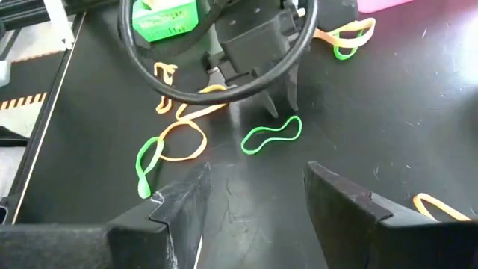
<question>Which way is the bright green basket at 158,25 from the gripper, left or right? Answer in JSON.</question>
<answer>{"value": "left"}</answer>
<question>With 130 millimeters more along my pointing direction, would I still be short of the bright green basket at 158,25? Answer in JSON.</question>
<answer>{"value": true}</answer>
